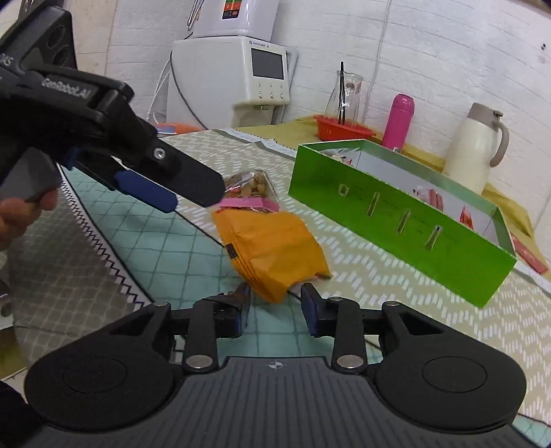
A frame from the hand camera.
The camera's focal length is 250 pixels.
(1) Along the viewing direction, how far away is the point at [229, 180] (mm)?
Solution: around 271 millimetres
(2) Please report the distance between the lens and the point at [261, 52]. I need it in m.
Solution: around 0.670 metres
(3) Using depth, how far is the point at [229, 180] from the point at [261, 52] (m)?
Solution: around 0.627 metres
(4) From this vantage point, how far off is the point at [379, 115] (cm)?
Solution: around 69.6 centimetres
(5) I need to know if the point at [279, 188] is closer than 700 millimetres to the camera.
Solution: yes
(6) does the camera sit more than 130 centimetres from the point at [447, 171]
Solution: no
